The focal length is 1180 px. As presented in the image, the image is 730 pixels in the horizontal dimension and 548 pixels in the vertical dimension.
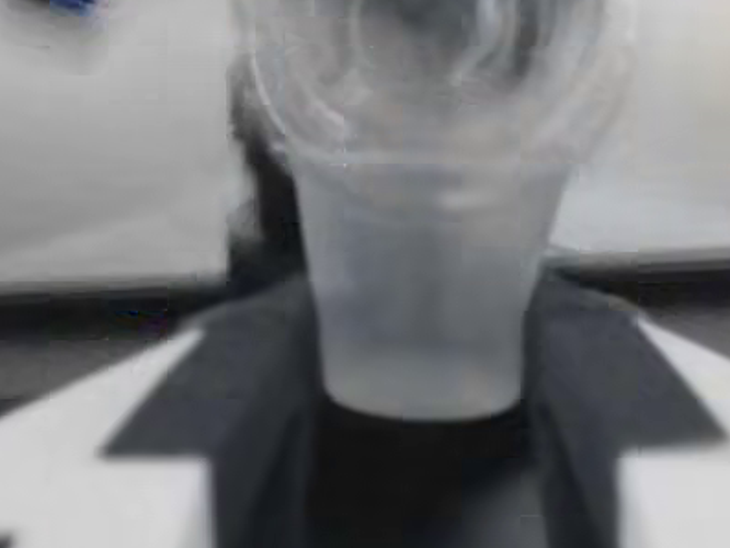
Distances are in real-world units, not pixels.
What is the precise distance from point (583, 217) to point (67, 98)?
1.251ft

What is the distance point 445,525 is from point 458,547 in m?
0.02

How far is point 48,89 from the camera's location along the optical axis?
2.796 feet

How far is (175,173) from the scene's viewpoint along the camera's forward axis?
34.59 inches

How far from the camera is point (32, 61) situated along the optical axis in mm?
844

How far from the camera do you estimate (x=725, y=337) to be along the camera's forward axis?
25.63 inches

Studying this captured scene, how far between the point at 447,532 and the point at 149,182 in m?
0.47

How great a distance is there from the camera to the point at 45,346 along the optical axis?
71.6 cm

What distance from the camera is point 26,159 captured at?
872 millimetres

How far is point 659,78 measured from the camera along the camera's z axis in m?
0.79

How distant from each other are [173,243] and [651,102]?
369 millimetres

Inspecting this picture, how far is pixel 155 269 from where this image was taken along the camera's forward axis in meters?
0.90

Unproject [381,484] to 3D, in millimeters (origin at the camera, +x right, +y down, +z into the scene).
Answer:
(7, 93, 523)

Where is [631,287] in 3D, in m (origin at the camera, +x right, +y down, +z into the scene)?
(0.169, 0.009, 0.739)

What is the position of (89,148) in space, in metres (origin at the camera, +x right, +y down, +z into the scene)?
(-0.201, -0.092, 0.870)

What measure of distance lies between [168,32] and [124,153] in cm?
9.7

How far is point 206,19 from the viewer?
0.83 m

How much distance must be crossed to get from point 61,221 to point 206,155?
0.395ft
